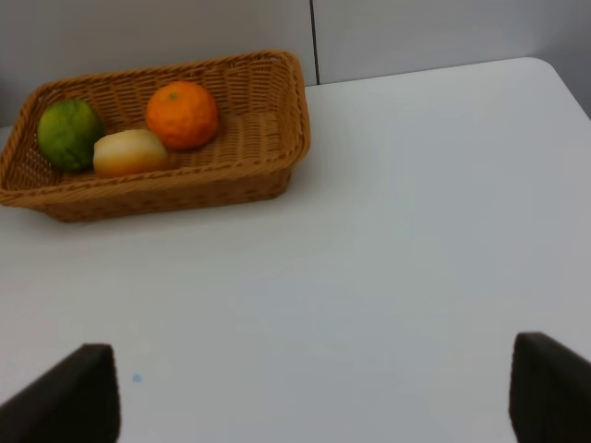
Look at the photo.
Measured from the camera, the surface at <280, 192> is 54.4 cm away.
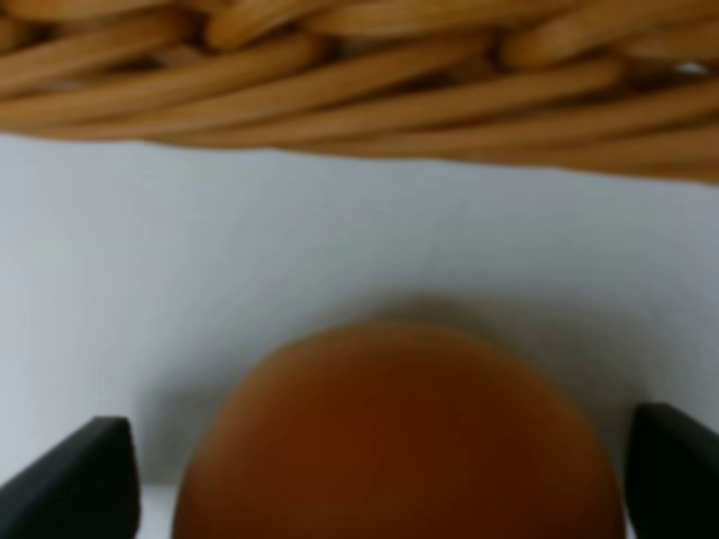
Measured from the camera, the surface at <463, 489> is 8.7 cm away.
